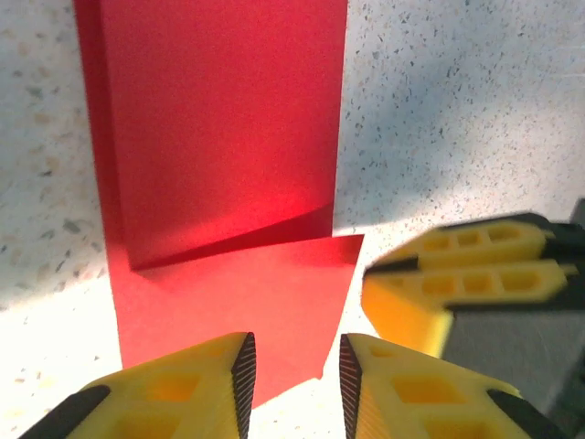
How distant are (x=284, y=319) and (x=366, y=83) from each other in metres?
0.113

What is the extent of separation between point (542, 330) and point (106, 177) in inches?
5.04

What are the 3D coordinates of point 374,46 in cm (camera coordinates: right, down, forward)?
(3.6, -7.6, 15.6)

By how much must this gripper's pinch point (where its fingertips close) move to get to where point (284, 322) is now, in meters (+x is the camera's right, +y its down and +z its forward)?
(-0.005, 0.014, 0.073)

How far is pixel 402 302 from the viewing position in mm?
116

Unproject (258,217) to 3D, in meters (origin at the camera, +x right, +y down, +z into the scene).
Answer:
(-0.014, -0.001, 0.141)

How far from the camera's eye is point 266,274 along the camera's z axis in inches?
5.96

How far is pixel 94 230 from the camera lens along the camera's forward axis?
10.6cm

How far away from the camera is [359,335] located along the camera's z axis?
0.282 ft

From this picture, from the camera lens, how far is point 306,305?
0.564 feet

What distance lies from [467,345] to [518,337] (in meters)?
0.014

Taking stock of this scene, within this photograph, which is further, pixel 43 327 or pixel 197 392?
pixel 43 327

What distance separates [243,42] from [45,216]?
8.1 centimetres

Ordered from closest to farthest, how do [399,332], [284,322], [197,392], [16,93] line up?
[197,392]
[16,93]
[399,332]
[284,322]

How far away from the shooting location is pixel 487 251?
0.411ft

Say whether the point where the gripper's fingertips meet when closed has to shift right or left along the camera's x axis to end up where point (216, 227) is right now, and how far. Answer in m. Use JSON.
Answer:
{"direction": "left", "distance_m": 0.029}

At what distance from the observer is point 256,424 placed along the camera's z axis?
174 millimetres

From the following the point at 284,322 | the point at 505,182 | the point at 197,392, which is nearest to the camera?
the point at 197,392

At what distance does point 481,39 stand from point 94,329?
243 millimetres

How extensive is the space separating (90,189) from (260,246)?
2.58 inches

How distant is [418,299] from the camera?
113 mm

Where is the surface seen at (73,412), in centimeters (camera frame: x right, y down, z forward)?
(-3.5, 3.1, 5.7)

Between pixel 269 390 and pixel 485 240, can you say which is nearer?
pixel 485 240

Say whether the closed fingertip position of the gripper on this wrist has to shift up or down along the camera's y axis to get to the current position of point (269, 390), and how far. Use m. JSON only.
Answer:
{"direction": "down", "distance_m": 0.049}

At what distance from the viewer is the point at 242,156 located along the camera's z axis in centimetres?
13.0

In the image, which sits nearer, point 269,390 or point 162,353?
point 162,353

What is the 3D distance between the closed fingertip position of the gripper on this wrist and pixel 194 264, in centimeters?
5.5
